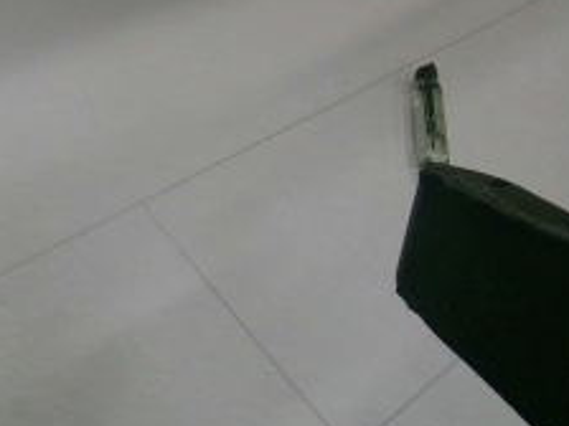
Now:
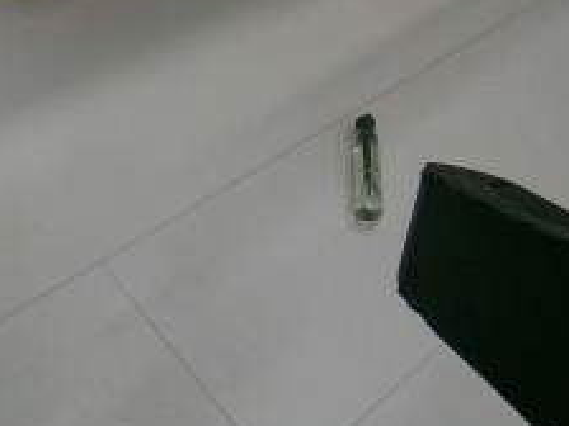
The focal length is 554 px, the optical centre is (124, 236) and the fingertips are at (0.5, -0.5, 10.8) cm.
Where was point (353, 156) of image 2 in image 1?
[414, 109]
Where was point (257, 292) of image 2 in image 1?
[313, 243]
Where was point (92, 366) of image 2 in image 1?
[132, 312]
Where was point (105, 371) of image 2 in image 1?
[146, 318]
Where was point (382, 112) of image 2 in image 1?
[443, 66]
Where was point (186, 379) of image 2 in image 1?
[236, 330]
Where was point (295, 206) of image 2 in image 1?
[352, 156]
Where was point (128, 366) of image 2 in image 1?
[171, 313]
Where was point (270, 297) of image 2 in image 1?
[327, 249]
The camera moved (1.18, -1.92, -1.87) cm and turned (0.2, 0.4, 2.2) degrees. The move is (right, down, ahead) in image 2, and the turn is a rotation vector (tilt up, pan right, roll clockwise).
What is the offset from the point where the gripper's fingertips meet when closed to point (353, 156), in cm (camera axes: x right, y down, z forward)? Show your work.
Match in image 1: (414, 109)
Lens distortion: small
Without the rotation = (414, 109) rotated by (-0.2, -0.4, -2.2) degrees = (404, 101)
Disparity in y = 101 - 156 = -55 px
Pixels from centre = 101 - 236 = -135 px
Depth = (focal length * move down - pixels from centre * move ahead) / disparity = (554 * (-1.92) - (-135) * (-1.87)) / (-55) = (-1063.68 - 252.45) / (-55) = -1316.13 / (-55) = 23.9 cm
Right of the camera = (x - centre x) * depth / focal length = (353 - 124) * 23.9 / 554 = 9.9 cm
Down from the camera = (y - centre y) * depth / focal length = (156 - 236) * 23.9 / 554 = -3.5 cm
Offset = (right, down, depth) - fingertips = (9.9, -3.5, 23.9) - (0.5, -0.5, 10.8) = (9.4, -3.0, 13.1) cm
Would the fingertips close on that exact spot? no
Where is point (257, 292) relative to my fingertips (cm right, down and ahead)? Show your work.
Match in image 1: (313, 243)
Lens distortion: small
Without the rotation = (313, 243) rotated by (-0.2, -0.4, -2.2) degrees = (309, 238)
Disparity in y = 238 - 292 = -54 px
Pixels from centre = 238 - 236 = 2 px
Depth = (focal length * move down - pixels from centre * move ahead) / disparity = (554 * (-1.92) - 2 * (-1.87)) / (-54) = (-1063.68 - (-3.74)) / (-54) = -1059.94 / (-54) = 19.6 cm
Right of the camera = (x - centre x) * depth / focal length = (257 - 124) * 19.6 / 554 = 4.7 cm
Down from the camera = (y - centre y) * depth / focal length = (292 - 236) * 19.6 / 554 = 2.0 cm
Offset = (right, down, depth) - fingertips = (4.7, 2.0, 19.6) - (0.5, -0.5, 10.8) = (4.2, 2.5, 8.8) cm
Would the fingertips close on that exact spot? no
